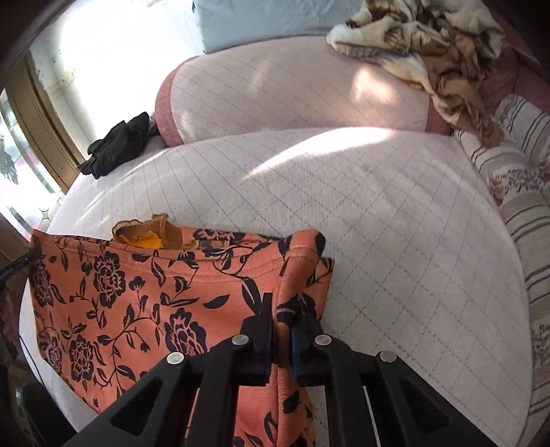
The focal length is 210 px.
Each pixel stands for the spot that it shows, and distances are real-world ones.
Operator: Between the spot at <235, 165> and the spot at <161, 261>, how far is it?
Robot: 21.2 cm
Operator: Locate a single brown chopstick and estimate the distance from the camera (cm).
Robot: Single brown chopstick not visible
